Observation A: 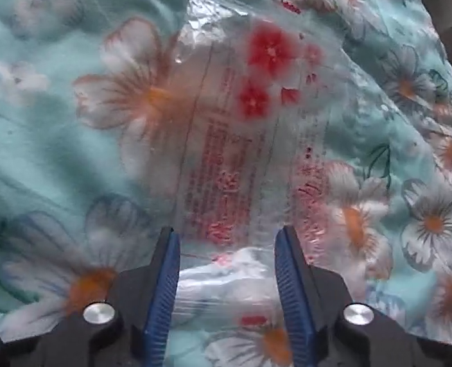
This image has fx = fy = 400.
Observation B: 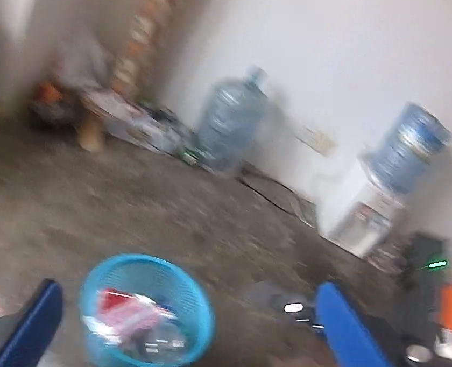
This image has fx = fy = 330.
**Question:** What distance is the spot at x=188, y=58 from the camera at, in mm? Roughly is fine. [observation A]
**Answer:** Its depth is about 146 millimetres.

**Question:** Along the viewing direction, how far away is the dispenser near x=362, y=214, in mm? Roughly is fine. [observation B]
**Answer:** Approximately 1439 millimetres.

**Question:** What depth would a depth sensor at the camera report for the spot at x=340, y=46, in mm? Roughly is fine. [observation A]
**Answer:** It's roughly 211 millimetres from the lens.

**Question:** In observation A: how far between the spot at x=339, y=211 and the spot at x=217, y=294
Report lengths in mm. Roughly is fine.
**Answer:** Best guess: 79 millimetres.

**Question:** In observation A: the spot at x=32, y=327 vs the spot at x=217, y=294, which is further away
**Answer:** I think the spot at x=217, y=294.

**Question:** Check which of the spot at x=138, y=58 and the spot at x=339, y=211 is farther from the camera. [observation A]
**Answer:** The spot at x=339, y=211, it's more distant.

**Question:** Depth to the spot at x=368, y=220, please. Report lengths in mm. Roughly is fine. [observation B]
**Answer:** Somewhere near 1445 millimetres.

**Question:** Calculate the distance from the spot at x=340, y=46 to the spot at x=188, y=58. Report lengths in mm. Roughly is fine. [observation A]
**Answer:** I get 108 millimetres.

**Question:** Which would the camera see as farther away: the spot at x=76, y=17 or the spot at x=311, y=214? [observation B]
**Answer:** The spot at x=311, y=214 is the more distant one.

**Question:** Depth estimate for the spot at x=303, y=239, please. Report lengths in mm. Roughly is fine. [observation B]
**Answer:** It's 1442 millimetres away.

